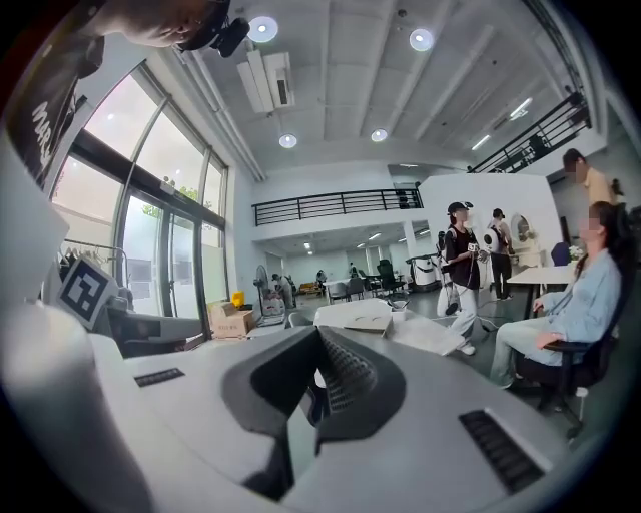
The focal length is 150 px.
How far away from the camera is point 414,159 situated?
193.18 inches

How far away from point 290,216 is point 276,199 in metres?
0.797

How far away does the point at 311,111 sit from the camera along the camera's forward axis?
3.608 metres

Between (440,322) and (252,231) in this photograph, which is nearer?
(440,322)

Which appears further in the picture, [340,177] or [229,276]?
[340,177]

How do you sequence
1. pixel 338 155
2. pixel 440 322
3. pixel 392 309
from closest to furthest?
pixel 392 309
pixel 440 322
pixel 338 155

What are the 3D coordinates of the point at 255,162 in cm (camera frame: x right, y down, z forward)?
(-205.5, -277.9, 406.6)

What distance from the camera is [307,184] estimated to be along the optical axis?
16.109 ft

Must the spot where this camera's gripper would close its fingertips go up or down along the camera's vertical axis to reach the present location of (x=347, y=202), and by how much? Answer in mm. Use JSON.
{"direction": "up", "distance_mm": 1700}

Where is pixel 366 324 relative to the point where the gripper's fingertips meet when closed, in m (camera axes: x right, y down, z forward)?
(0.243, 0.334, 0.649)

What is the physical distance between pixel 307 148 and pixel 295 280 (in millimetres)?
5865

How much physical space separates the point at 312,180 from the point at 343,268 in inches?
175.66

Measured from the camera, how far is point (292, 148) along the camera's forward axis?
16.105ft

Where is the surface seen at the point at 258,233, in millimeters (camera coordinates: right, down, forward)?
(-2000, -586, 4545)

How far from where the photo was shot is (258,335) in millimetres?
2154

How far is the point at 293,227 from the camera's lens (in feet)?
15.064

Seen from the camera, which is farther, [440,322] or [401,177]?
[401,177]

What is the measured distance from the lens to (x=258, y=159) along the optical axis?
16.007ft

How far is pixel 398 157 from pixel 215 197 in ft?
20.813

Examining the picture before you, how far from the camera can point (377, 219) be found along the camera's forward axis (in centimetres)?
463.7

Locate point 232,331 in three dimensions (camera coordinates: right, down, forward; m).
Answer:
(-1.594, 1.403, 2.290)

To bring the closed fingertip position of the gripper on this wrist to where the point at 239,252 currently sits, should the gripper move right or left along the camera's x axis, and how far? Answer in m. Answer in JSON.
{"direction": "left", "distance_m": 2.134}

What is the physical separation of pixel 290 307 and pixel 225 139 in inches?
218.42

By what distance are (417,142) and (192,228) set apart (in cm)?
805.1

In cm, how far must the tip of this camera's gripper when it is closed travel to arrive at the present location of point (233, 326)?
296.9

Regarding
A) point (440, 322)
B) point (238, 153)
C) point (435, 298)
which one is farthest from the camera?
point (238, 153)

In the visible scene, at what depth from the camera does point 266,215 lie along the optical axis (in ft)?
15.658
